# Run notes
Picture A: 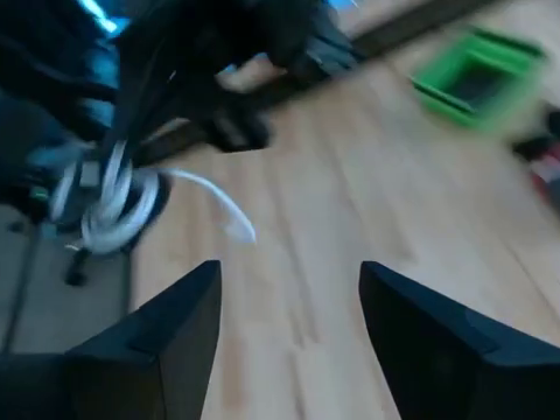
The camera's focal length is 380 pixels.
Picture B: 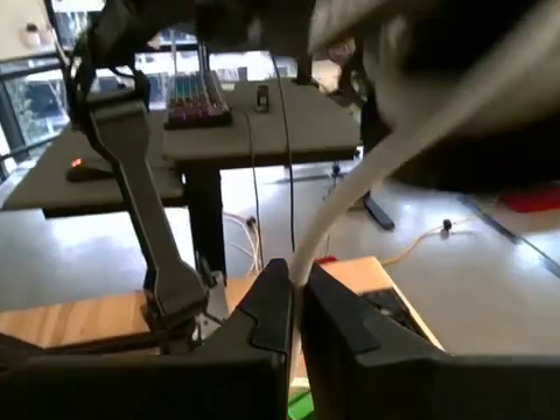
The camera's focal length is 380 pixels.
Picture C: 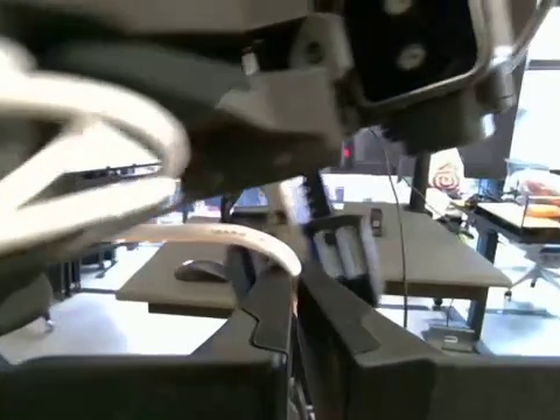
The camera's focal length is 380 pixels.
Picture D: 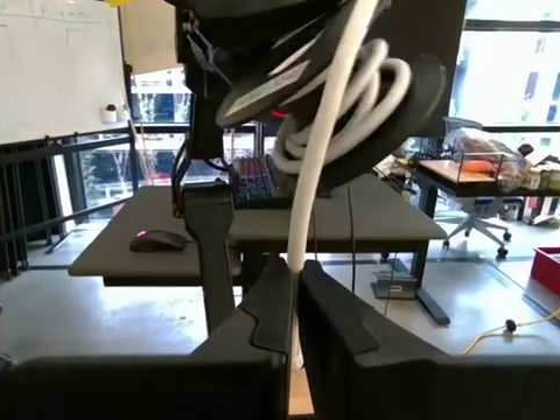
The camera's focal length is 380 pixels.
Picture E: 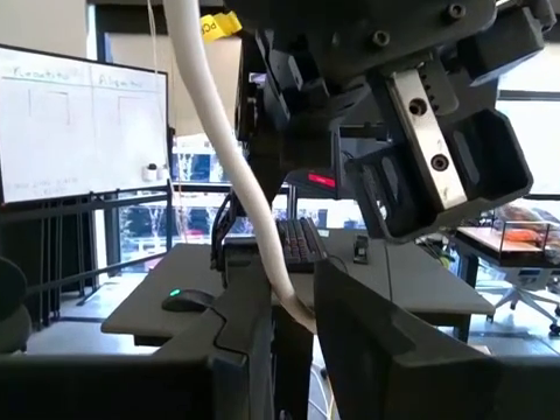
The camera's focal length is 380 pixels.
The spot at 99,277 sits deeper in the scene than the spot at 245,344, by 282 centimeters.
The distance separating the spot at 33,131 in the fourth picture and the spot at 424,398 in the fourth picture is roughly 271 centimeters.
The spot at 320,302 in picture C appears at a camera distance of 8 centimeters.
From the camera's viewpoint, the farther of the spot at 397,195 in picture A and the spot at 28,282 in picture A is the spot at 28,282 in picture A.
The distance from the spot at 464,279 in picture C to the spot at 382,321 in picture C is 74 centimeters.
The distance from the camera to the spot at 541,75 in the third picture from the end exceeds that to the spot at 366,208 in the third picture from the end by 196 centimeters.
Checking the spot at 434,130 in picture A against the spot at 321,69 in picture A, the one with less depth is the spot at 434,130 in picture A.
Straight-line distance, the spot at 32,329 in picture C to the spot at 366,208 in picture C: 209 centimeters.
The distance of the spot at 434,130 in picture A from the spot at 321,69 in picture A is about 21 centimeters.
